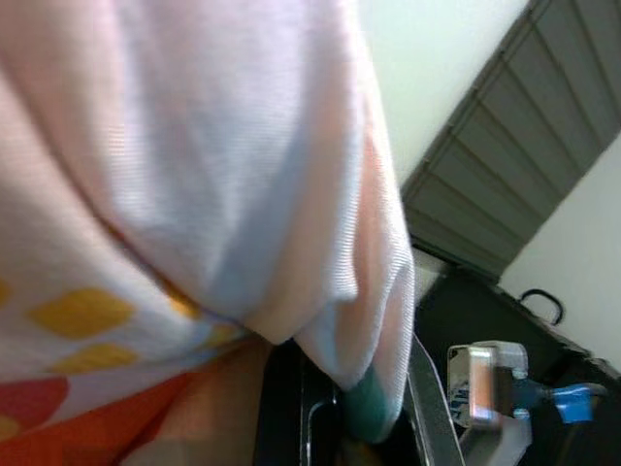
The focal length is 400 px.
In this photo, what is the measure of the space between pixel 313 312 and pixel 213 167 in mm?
27

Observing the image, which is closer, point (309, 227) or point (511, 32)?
point (309, 227)

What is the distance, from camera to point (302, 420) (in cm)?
6.4

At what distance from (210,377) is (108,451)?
31 mm

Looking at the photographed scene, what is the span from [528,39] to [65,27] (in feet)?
3.265

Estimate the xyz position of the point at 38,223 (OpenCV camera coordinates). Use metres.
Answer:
(-0.044, -0.001, 0.063)

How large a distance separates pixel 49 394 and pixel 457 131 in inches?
37.38

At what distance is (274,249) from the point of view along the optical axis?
6.4 cm

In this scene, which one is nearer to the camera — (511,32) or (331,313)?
(331,313)

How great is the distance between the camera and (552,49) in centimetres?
86.6

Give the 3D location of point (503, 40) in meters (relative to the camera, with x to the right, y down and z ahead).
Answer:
(0.398, -0.403, 0.825)

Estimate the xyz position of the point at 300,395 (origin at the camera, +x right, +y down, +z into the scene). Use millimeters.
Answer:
(-2, 27, 66)

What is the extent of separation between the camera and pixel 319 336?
0.215 ft

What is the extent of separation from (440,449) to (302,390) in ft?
0.077

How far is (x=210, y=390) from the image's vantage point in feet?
0.258

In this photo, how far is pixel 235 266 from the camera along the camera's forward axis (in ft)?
0.211

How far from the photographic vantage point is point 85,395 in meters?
0.073

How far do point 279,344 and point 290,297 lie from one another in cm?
1.1

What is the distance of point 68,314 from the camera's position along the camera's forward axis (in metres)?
0.062

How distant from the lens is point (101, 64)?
6.4 centimetres
